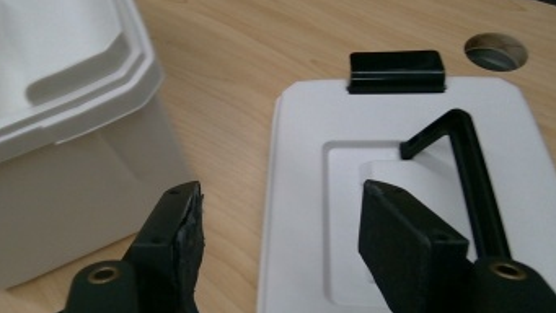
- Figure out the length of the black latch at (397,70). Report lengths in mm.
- 65 mm
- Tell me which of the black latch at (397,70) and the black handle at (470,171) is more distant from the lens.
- The black latch
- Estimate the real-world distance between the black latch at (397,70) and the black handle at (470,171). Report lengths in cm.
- 12.7 cm
